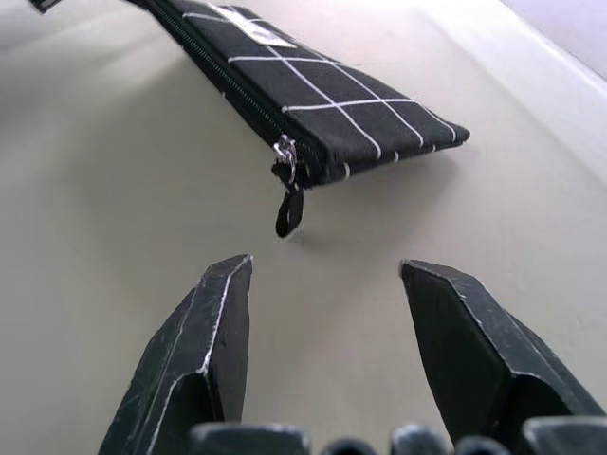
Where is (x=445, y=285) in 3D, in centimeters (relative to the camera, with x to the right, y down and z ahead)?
(3.0, 1.2, 7.5)

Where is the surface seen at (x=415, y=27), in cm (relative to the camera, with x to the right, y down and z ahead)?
(8.3, -14.2, 26.3)

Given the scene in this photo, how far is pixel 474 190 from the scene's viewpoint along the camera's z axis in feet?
0.633

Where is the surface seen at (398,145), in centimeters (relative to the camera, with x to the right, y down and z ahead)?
(3.5, -2.8, 12.9)

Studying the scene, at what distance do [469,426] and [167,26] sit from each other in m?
0.197

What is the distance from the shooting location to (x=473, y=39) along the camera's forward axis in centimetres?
25.0

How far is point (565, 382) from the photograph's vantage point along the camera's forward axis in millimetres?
56

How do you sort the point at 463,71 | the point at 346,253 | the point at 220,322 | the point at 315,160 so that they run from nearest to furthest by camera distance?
the point at 220,322 → the point at 315,160 → the point at 346,253 → the point at 463,71

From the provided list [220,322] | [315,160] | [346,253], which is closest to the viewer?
[220,322]

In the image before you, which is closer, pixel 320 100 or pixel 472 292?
pixel 472 292

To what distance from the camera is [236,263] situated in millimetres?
84

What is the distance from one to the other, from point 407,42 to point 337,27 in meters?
0.052

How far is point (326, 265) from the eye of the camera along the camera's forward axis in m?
0.159

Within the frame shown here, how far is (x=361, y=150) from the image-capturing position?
123mm

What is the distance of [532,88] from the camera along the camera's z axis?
0.736ft

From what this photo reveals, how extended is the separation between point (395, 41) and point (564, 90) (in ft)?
0.360

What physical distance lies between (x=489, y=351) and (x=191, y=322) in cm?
5.0

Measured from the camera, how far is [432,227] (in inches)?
7.15

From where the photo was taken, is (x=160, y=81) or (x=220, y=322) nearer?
(x=220, y=322)

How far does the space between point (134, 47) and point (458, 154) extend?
0.249 metres

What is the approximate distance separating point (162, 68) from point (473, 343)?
277mm

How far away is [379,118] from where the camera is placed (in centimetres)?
14.0

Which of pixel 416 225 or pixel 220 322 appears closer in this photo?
pixel 220 322
